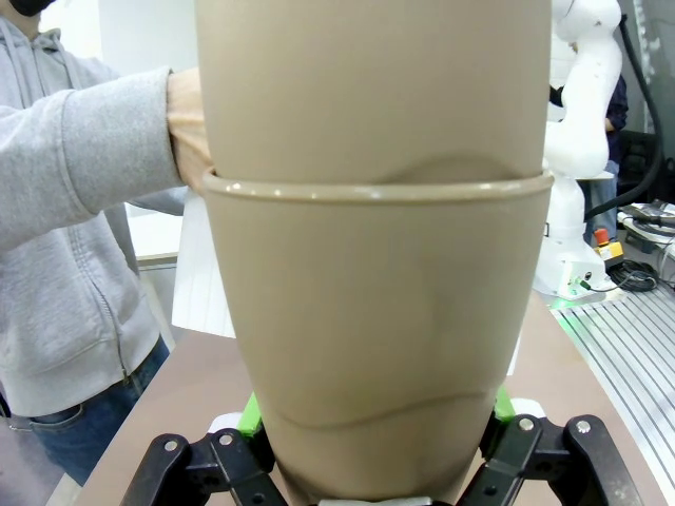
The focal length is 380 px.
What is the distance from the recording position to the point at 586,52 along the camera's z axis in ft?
1.939

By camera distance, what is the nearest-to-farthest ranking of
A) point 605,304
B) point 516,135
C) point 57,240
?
1. point 516,135
2. point 57,240
3. point 605,304

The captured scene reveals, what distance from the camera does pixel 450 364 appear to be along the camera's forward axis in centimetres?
7.1

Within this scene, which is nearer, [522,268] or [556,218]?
[522,268]

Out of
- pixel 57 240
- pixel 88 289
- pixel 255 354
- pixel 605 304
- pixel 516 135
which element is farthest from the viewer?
pixel 605 304

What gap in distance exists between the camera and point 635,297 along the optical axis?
29.40 inches

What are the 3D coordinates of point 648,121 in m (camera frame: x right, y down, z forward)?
(3.090, -1.381, 2.730)

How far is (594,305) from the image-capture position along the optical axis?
75.9 cm

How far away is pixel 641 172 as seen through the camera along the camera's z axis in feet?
7.038

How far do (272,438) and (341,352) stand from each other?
0.044 meters

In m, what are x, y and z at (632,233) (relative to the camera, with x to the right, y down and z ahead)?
(0.890, -0.080, 0.917)

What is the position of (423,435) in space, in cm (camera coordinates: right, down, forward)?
(1.9, 4.0, 7.9)

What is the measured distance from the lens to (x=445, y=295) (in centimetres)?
6.4

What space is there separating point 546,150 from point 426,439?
0.794 meters

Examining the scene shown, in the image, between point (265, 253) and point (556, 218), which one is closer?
point (265, 253)

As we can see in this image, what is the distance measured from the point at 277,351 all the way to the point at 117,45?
2.227 meters

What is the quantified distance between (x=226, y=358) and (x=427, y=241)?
53.9 cm

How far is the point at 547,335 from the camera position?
19.01 inches

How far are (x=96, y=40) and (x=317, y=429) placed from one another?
2161mm

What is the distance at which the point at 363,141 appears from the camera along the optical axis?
0.054 m

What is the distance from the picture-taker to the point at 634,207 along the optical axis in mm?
1001

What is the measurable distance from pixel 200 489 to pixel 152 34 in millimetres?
2417

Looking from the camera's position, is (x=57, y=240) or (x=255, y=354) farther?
(x=57, y=240)
